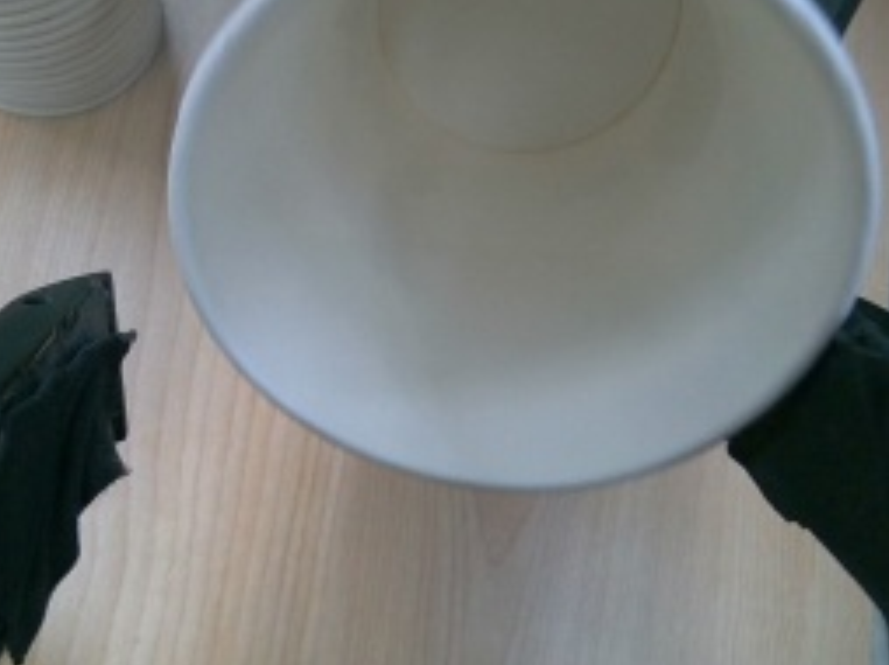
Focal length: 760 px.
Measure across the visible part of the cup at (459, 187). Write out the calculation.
True span ≈ 7.4 cm
Opposite edges: (169, 187), (880, 187)
Span in pixels = 880 - 169 = 711 px
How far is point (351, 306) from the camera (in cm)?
11.6
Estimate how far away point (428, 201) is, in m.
0.13
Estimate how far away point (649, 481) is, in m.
0.24
